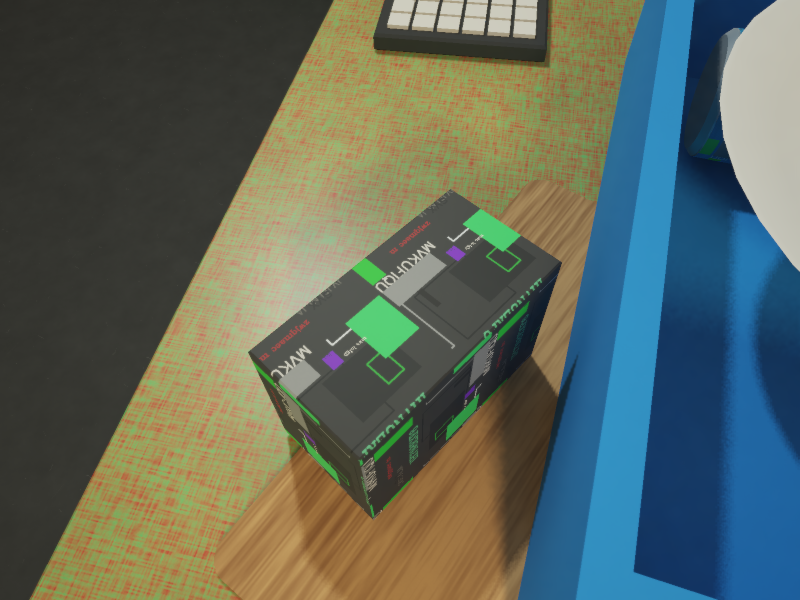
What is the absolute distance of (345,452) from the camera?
0.210 metres

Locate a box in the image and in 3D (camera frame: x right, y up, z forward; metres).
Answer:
[407, 346], at (0.003, -0.017, 0.224)

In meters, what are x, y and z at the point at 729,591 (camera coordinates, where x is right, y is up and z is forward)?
(0.135, -0.119, 0.245)

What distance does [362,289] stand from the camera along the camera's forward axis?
23.9 centimetres

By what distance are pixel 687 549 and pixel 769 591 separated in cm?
3.3

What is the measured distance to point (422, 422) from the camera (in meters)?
0.231

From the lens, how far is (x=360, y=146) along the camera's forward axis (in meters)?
0.405

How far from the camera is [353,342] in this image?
226mm

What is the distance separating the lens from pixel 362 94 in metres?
0.436

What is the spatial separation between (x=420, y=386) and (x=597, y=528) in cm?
8.2

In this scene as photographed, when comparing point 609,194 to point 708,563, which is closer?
point 708,563

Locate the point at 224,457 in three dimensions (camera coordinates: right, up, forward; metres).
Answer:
(-0.084, -0.075, 0.287)

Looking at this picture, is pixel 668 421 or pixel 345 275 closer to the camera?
pixel 345 275

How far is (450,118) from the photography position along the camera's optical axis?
41.9 centimetres

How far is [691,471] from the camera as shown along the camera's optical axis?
27.3 centimetres

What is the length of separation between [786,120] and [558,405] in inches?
6.75

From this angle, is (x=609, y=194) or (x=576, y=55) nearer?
(x=609, y=194)

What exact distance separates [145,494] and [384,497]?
113 millimetres
